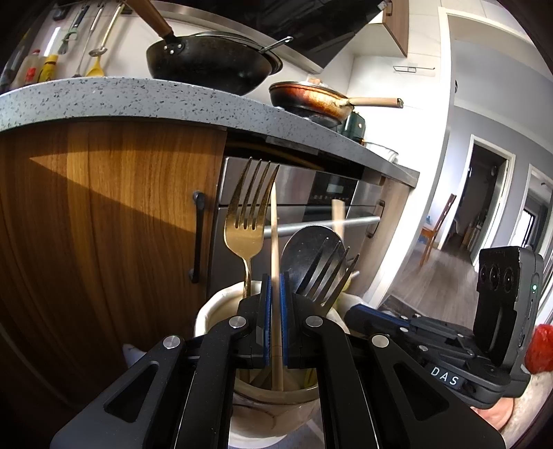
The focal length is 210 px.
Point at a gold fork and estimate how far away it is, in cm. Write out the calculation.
Location: (242, 231)
Endpoints: (225, 222), (263, 230)
Size in pixels = √((263 − 225)² + (230 − 222)²) = 39 px
Real size ≈ 2.5 cm
Distance from the camera = focal length × real size / size in pixels = 210 × 2.5 / 39 = 13.5 cm
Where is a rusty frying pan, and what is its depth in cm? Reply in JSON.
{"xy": [325, 106], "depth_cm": 58.9}
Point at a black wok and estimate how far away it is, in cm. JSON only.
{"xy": [223, 61], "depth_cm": 33.9}
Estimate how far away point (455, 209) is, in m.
2.508
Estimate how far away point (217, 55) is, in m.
0.321
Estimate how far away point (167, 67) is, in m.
0.321
